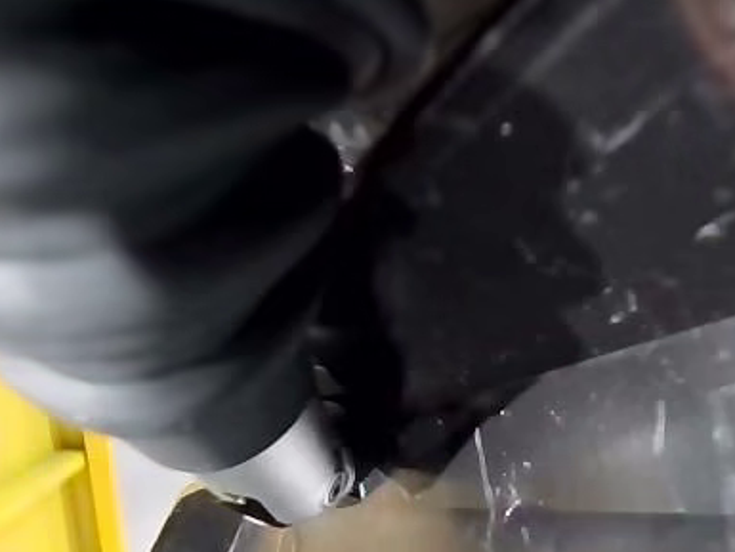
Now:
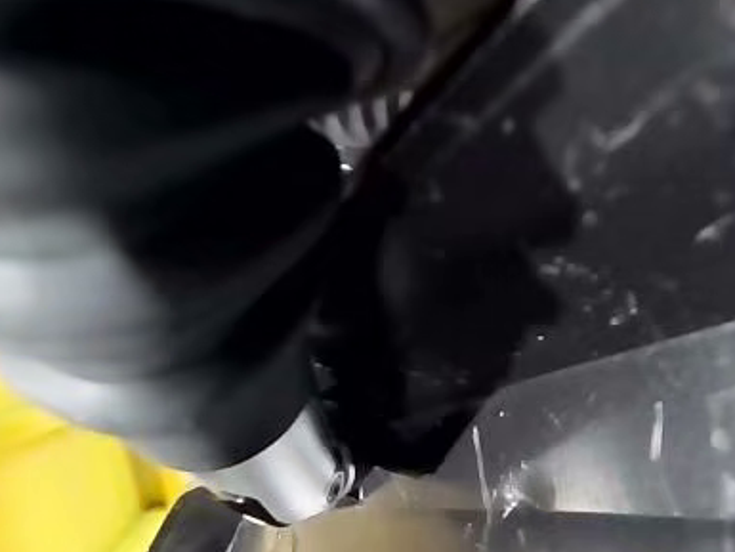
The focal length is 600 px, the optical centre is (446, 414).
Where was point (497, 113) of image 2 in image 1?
on the gripper
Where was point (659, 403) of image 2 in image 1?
moved
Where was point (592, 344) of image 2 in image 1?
on the gripper
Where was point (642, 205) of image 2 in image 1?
on the gripper
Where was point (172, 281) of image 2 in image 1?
on the gripper
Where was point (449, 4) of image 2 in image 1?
on the gripper
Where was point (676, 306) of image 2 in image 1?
on the gripper
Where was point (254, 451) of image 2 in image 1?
on the gripper
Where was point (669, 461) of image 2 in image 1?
moved
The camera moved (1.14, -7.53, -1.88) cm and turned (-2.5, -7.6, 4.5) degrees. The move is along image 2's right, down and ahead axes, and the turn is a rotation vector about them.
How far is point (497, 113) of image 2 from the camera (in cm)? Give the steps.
In image 1: it moves with the camera, so can't triangulate
Estimated depth ≈ 6.3 cm
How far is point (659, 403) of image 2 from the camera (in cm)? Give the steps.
In image 1: it moved, so can't triangulate
Estimated depth ≈ 6.8 cm
